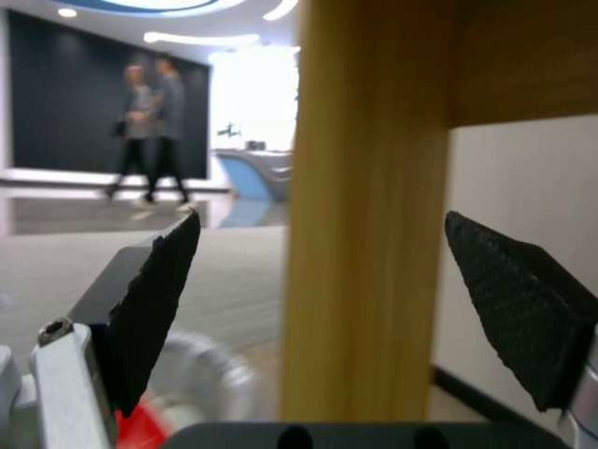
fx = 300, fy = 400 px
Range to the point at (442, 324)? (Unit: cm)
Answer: That's 91.6 cm.
